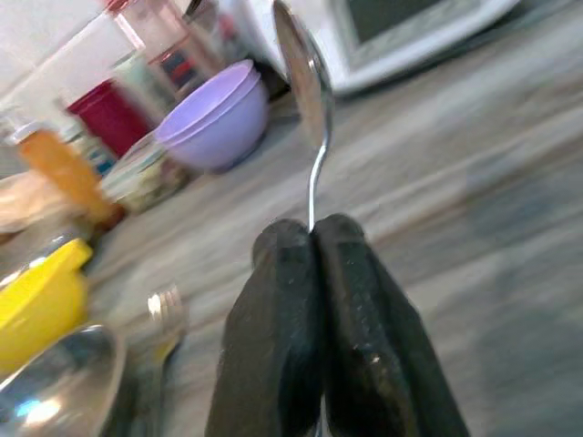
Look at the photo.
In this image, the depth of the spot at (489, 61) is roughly 11.5 in.
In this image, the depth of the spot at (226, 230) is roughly 12.8 in.
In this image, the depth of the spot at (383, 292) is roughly 2.6 in.
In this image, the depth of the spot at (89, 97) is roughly 24.7 in.
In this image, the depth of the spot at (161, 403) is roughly 8.1 in.
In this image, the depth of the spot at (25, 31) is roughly 26.6 in.
